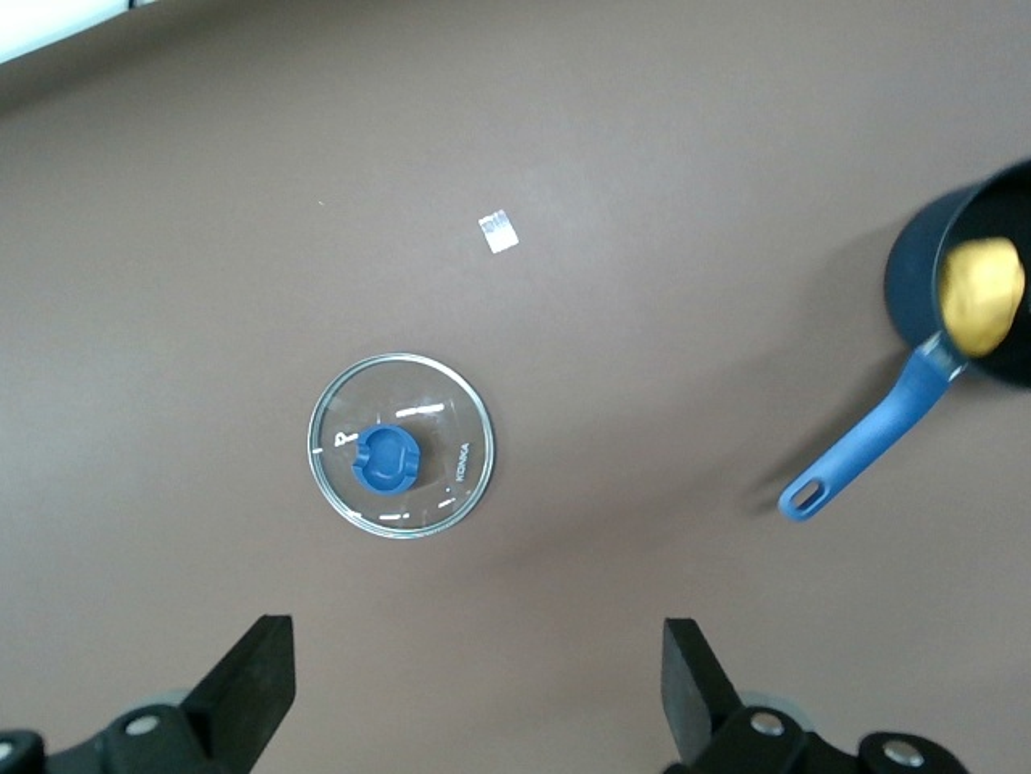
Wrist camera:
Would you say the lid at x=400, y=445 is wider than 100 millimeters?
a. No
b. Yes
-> b.
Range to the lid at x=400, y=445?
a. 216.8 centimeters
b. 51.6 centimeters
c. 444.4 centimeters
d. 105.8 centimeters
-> b.
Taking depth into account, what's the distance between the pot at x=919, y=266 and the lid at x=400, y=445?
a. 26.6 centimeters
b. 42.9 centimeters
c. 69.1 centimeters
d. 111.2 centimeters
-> b.
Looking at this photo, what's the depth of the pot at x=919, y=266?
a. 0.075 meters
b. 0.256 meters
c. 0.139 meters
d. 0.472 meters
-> d.
